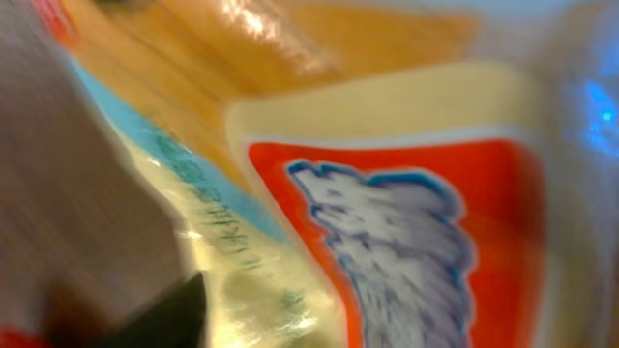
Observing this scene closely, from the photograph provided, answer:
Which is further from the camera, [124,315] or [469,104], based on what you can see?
[124,315]

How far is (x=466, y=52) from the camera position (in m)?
0.107

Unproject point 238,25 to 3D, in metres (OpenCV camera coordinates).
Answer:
(-0.024, -0.052, 0.111)

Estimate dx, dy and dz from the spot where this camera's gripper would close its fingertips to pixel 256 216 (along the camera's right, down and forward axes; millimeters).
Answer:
(-20, -18, 31)

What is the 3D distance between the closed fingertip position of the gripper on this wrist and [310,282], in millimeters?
38

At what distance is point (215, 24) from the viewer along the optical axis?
0.365 feet

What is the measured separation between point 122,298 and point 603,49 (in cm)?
20.5

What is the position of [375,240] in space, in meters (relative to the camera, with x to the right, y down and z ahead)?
(0.027, 0.026, 0.123)

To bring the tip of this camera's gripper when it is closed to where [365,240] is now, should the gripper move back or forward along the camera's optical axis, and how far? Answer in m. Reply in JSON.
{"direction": "forward", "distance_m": 0.028}

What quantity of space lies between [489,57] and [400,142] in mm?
41

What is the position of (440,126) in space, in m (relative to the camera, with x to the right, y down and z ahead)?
(0.048, -0.017, 0.113)

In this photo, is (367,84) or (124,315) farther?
(124,315)

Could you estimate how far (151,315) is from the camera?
65mm

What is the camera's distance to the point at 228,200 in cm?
12.4

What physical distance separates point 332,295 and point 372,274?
0.020 metres

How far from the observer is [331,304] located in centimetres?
13.2

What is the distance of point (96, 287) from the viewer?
0.440 feet

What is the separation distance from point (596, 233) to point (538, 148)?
42mm

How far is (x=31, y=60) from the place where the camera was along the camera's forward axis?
11.7 cm

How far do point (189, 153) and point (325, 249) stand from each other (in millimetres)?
66

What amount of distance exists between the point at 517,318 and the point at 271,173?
0.115 m

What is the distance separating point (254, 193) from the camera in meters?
0.124

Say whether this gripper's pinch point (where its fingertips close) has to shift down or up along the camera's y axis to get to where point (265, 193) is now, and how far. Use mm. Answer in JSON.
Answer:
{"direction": "up", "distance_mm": 27}

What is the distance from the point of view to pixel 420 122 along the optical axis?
0.113 m
